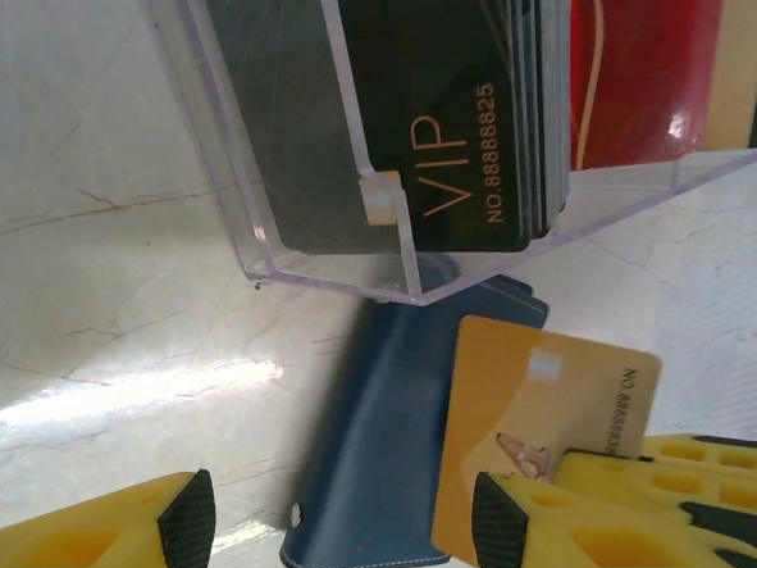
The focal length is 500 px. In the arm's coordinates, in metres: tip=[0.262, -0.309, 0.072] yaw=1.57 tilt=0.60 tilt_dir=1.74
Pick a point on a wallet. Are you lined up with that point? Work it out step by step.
Wallet: pixel (363, 512)
Where the gripper would land if lowered straight down: (229, 383)
Error right in the image ≈ 0.033 m
Error up in the image ≈ -0.049 m
Image right, in the arm's axes = (cos(yaw), sin(yaw)) = (cos(1.57), sin(1.57)) = (0.001, 1.000)
Image up, in the arm's axes = (-sin(yaw), cos(yaw)) = (-1.000, 0.001)
Move = error right * image right + error up * image up = 0.033 * (0.001, 1.000) + (-0.049) * (-1.000, 0.001) = (0.049, 0.033) m
New position = tip + move = (0.262, -0.309) + (0.049, 0.033) = (0.311, -0.276) m
Length of the move = sqrt(0.049^2 + 0.033^2) = 0.059 m
Lined up (within 0.02 m)? 0.059 >= 0.02, so no
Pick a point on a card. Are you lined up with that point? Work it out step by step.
Card: pixel (536, 394)
Where the gripper would land if lowered straight down: (229, 383)
Error right in the image ≈ 0.077 m
Error up in the image ≈ -0.010 m
Image right, in the arm's axes = (cos(yaw), sin(yaw)) = (cos(1.57), sin(1.57)) = (0.001, 1.000)
Image up, in the arm's axes = (-sin(yaw), cos(yaw)) = (-1.000, 0.001)
Move = error right * image right + error up * image up = 0.077 * (0.001, 1.000) + (-0.010) * (-1.000, 0.001) = (0.010, 0.077) m
New position = tip + move = (0.262, -0.309) + (0.010, 0.077) = (0.272, -0.232) m
Length of the move = sqrt(0.010^2 + 0.077^2) = 0.078 m
Lined up (within 0.02 m)? 0.078 >= 0.02, so no
